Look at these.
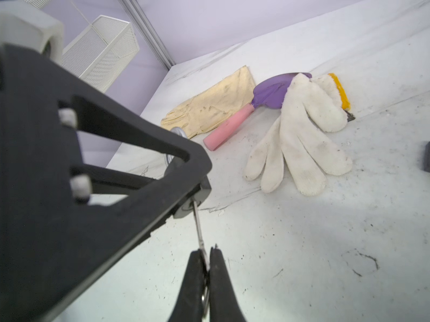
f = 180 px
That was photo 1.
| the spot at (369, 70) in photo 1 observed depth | 27.0 cm |
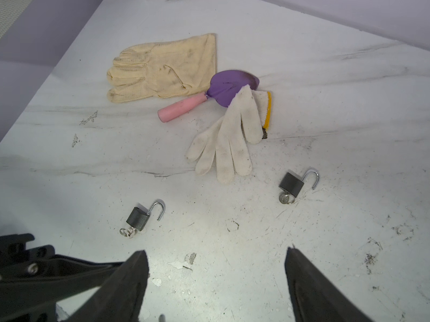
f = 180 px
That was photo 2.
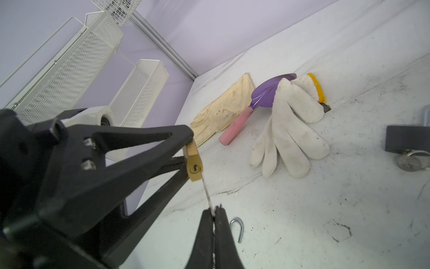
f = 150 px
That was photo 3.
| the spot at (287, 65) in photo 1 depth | 36.0 cm |
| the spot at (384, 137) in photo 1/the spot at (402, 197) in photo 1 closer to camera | the spot at (402, 197) in photo 1 |
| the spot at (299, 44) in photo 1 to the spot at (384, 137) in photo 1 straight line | 25.5 cm |
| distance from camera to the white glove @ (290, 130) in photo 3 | 25.8 cm |
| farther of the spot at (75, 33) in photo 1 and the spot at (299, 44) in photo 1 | the spot at (75, 33) in photo 1 |
